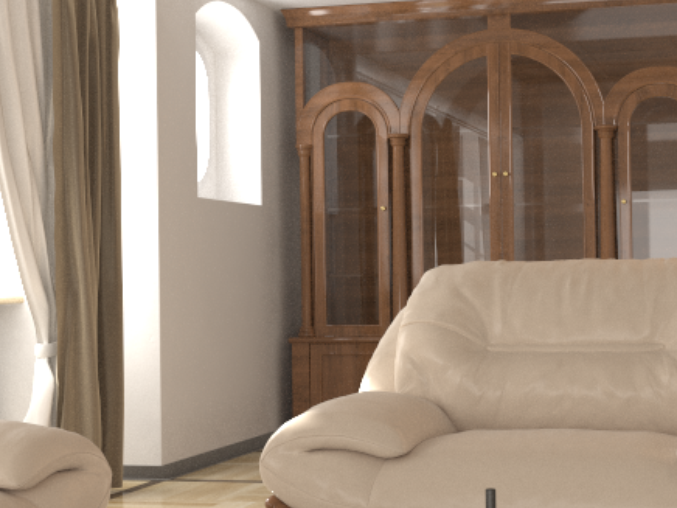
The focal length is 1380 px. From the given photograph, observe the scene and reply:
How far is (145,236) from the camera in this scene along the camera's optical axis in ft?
19.9

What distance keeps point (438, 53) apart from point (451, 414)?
3.87 meters

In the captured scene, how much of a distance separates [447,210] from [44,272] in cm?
239

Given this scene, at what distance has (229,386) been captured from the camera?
6.76 m

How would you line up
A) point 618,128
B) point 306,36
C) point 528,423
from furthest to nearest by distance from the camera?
point 306,36, point 618,128, point 528,423

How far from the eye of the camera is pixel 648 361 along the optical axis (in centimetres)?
345

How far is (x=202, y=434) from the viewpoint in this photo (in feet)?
21.2

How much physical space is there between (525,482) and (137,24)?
369 cm

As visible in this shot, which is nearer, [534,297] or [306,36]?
[534,297]

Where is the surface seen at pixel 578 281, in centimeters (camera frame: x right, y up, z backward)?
(64, -7, -364)

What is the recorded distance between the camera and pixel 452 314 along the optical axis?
3.66 meters

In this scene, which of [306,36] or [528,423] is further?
[306,36]

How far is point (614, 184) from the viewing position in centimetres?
692

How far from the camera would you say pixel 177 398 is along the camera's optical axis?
621cm

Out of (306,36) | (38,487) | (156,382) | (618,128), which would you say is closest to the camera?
(38,487)

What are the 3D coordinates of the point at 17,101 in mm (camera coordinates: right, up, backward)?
(-1198, 572, -5289)

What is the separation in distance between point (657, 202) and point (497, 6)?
1297 millimetres

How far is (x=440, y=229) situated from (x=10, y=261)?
2.20 metres

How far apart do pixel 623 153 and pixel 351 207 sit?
57.5 inches

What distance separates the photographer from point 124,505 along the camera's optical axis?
5.36 m

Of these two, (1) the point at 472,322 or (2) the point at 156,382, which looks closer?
(1) the point at 472,322

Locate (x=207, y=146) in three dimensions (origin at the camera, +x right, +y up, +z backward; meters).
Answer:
(-0.67, 0.55, -7.15)

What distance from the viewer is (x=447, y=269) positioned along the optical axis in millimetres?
3864
